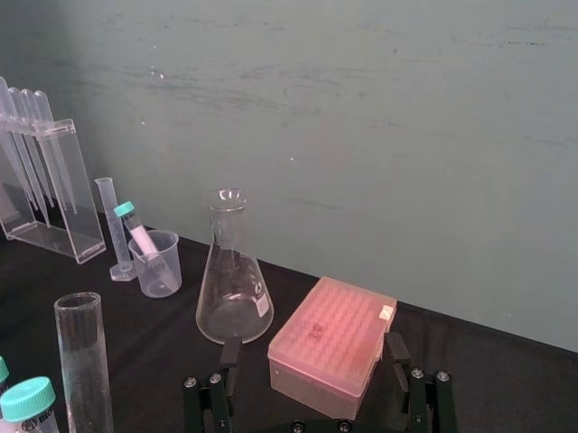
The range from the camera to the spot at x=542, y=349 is 0.367 m.
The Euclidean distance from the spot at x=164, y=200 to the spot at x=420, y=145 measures 0.653 m.
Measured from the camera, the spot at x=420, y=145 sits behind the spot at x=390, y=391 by 0.264 m.
